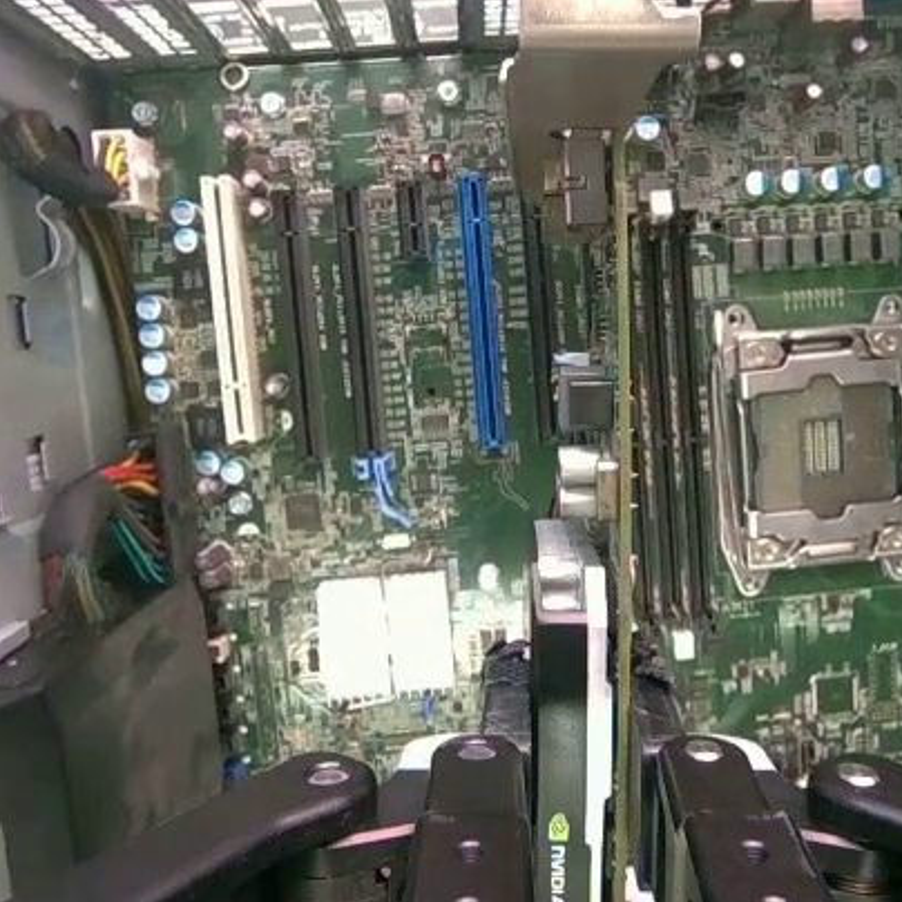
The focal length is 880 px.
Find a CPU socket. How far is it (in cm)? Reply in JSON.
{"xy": [816, 436], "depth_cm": 30.9}
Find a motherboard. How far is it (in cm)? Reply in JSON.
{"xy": [425, 469], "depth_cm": 30.3}
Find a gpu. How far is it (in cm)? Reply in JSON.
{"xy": [577, 639], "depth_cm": 13.0}
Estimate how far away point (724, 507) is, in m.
0.31
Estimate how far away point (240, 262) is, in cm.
28.4
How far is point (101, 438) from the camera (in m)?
0.27
